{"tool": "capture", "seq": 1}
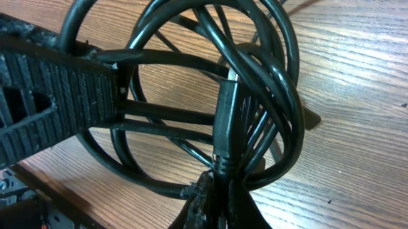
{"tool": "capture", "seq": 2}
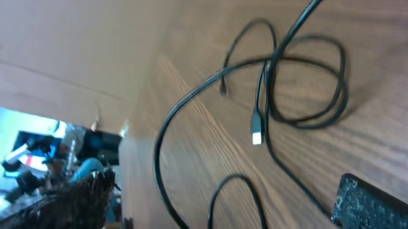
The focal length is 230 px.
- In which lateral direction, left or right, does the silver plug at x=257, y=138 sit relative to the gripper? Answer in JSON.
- {"result": "right"}
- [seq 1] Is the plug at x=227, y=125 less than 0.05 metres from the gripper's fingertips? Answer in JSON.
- {"result": true}
